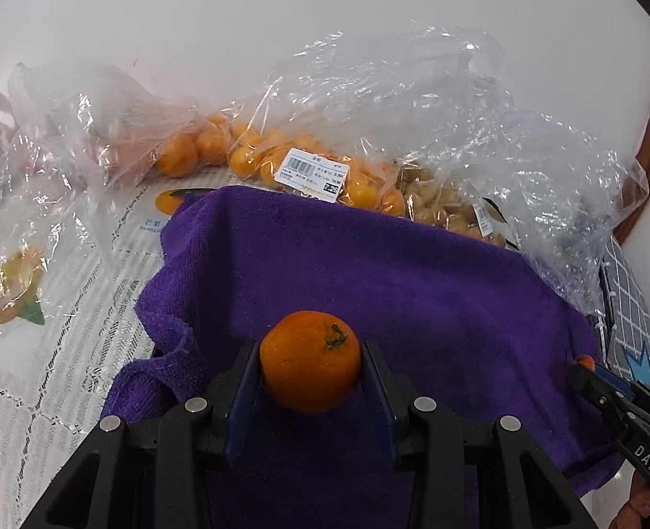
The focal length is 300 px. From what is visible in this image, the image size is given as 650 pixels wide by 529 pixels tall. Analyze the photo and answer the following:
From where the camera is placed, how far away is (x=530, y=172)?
0.791ft

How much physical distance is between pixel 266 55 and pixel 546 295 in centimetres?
37.9

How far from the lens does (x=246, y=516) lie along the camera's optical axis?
0.274 feet

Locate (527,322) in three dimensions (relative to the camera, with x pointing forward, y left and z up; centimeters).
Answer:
(21.7, -18.3, -5.0)

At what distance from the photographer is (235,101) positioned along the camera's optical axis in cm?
26.3

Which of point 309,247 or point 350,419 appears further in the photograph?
point 309,247

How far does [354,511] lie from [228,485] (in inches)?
2.20

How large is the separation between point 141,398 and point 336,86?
28.8 cm

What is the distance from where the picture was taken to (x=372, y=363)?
0.334ft

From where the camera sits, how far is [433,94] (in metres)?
0.26

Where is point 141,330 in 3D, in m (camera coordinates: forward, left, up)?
(0.134, 0.099, -0.035)

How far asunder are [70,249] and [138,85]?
0.15 m

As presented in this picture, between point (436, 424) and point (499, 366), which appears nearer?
point (436, 424)

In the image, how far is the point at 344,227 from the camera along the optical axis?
0.645ft

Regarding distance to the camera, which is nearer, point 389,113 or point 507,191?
point 507,191

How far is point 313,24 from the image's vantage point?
0.795 feet

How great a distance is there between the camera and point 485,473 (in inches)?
2.29
